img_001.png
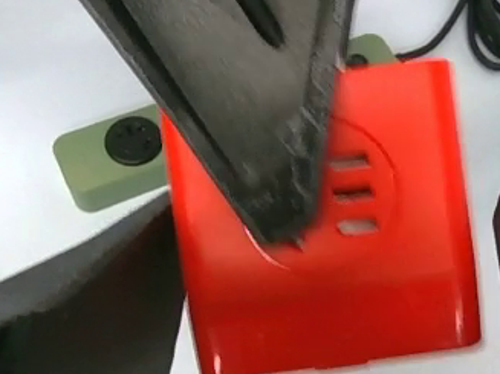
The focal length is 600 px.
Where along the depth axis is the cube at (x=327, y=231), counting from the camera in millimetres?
120 millimeters.
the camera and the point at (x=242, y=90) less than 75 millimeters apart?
No.
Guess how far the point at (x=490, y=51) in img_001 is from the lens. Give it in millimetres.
515 millimeters.
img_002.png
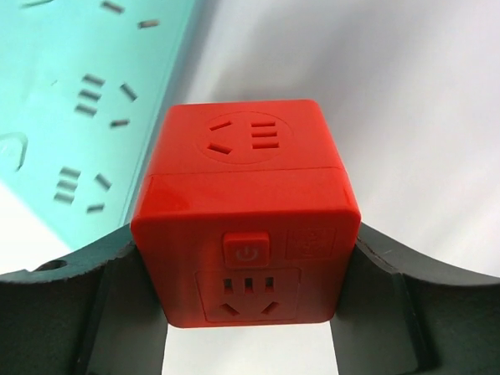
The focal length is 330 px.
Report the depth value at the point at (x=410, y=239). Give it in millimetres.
179 millimeters.
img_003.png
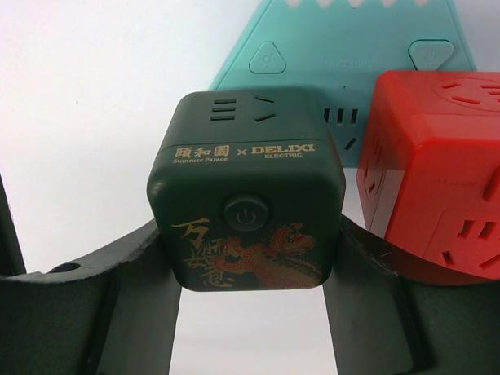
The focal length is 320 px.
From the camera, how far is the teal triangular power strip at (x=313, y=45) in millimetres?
135 millimeters.
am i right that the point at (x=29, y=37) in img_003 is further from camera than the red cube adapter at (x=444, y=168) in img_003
Yes.
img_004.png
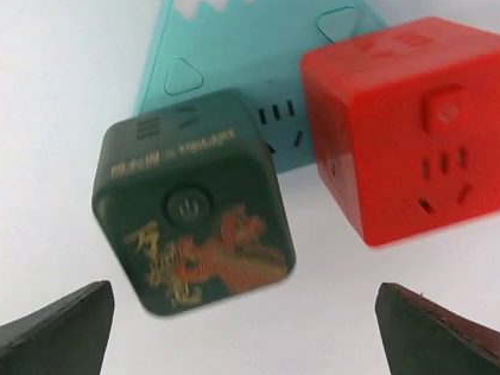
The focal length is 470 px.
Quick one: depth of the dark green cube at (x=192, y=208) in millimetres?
152 millimeters.
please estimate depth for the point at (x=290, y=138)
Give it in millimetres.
219 millimeters.
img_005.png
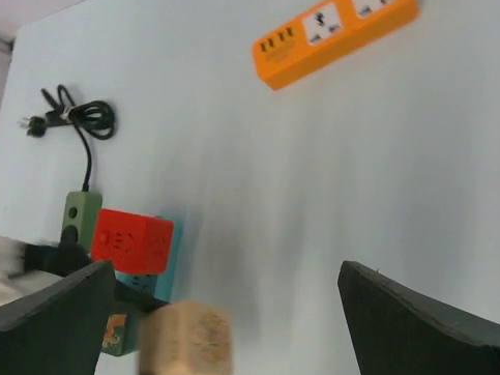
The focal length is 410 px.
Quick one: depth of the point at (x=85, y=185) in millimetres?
544 millimeters.
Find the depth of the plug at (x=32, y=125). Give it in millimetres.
633 millimeters.
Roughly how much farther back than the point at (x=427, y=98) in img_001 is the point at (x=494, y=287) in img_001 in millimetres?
281 millimeters.
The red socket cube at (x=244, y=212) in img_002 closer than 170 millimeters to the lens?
Yes.
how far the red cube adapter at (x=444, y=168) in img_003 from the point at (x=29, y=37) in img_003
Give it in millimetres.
227 millimeters.
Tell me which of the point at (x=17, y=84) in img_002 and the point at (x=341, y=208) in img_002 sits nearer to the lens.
The point at (x=341, y=208) in img_002.
